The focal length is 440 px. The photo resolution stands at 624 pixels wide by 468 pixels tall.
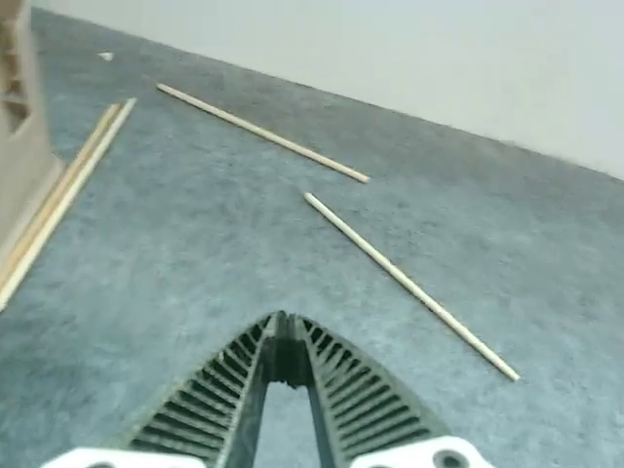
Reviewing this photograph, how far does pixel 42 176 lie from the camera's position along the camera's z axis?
0.28 metres

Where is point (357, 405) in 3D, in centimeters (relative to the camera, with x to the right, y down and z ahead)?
(0.7, 3.5, 9.1)

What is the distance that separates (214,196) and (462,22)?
11.36 inches

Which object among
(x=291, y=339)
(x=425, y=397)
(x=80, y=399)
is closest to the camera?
(x=291, y=339)

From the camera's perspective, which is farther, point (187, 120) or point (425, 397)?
point (187, 120)

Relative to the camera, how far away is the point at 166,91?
14.57 inches

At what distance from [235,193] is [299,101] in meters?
0.14

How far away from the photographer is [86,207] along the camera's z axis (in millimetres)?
273

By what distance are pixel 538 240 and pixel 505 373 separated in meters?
0.15

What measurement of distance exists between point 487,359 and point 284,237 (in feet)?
0.51

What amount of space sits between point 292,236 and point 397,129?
19.4 centimetres

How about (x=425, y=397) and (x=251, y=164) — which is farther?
(x=251, y=164)

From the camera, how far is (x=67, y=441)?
0.19 metres

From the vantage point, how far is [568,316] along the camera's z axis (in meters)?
0.33

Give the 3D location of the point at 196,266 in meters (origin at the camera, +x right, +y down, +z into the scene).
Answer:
(-0.077, 0.019, 0.266)

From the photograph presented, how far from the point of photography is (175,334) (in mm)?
236

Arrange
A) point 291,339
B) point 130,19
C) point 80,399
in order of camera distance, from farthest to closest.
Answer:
1. point 130,19
2. point 80,399
3. point 291,339

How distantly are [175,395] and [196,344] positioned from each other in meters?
0.15

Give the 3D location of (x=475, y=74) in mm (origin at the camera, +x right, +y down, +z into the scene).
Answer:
(153, -162, 448)

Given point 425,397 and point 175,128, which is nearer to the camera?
point 425,397

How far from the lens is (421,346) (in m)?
0.28

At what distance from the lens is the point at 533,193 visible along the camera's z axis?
43.2 centimetres

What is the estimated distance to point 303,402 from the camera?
234 mm
